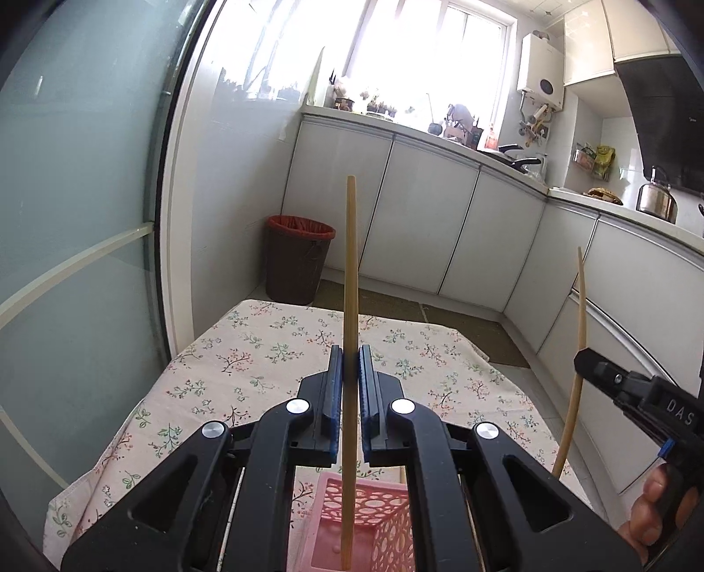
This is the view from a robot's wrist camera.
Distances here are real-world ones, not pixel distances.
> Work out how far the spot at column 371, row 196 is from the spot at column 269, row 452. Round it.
45 inches.
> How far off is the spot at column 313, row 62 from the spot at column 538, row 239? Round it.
51 inches.
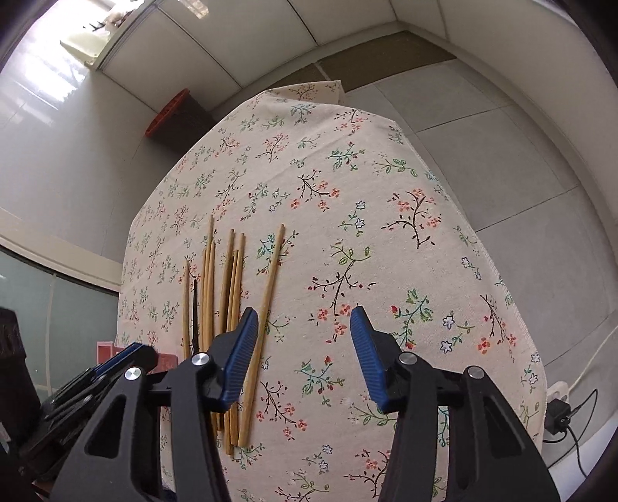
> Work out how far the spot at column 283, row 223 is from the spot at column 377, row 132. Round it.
6 inches.
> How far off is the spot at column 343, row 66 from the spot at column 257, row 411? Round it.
43 inches.
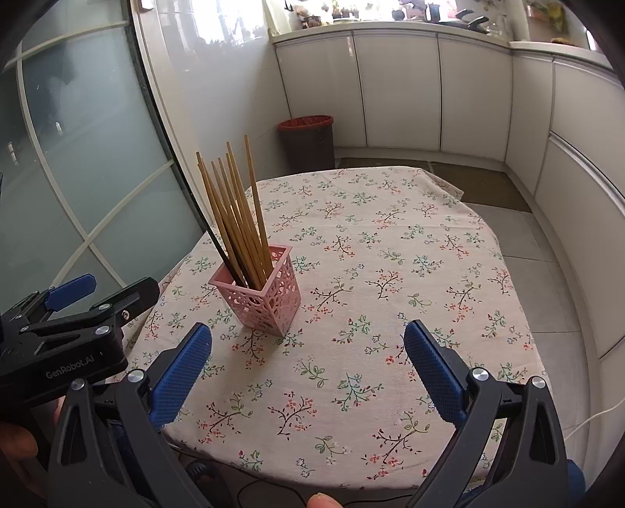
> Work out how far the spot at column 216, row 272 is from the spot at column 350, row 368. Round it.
8 inches.
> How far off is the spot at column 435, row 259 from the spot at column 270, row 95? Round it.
41 inches.
